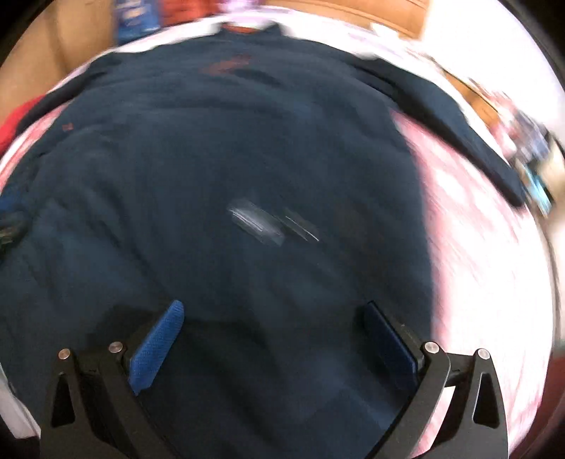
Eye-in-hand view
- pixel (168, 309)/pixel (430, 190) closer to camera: Pixel (168, 309).
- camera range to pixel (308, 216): 4.9 inches.
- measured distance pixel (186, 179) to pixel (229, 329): 3.7 inches.
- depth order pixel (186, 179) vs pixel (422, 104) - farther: Pixel (422, 104).
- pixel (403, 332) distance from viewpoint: 3.0 inches.
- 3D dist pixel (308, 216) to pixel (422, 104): 11.7 inches.
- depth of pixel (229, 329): 4.0 inches.
